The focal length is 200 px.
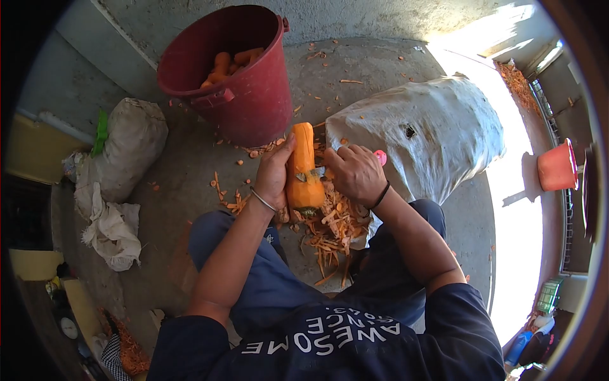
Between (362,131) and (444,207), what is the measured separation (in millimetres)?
589

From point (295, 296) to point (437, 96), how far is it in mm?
828

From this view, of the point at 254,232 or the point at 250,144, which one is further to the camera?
the point at 250,144

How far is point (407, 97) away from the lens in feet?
1.972

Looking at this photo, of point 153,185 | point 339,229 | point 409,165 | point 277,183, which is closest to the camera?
point 277,183

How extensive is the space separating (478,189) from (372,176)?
0.996 metres

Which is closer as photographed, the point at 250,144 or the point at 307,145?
the point at 307,145

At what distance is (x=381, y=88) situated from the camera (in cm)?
88.1

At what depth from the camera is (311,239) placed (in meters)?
0.813

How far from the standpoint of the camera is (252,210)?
0.311 meters

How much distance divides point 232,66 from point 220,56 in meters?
0.075

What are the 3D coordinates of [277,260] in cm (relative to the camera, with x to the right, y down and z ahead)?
(-5.8, 15.7, 43.7)

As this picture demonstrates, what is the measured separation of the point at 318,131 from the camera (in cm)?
88.7

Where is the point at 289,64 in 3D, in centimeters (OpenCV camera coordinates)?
(-7.3, -73.8, 94.3)

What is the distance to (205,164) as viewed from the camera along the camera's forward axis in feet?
2.906

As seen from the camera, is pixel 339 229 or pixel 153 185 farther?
pixel 153 185

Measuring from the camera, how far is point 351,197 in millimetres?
339

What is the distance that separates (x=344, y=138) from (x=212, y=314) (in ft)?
2.400

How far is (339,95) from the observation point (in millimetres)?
881

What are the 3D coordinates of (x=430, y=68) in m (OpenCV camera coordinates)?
(0.832, -0.807, 0.857)

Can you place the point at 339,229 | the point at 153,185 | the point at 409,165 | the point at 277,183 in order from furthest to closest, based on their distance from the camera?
the point at 153,185
the point at 339,229
the point at 409,165
the point at 277,183

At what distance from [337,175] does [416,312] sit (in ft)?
1.228

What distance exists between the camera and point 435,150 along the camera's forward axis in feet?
1.894
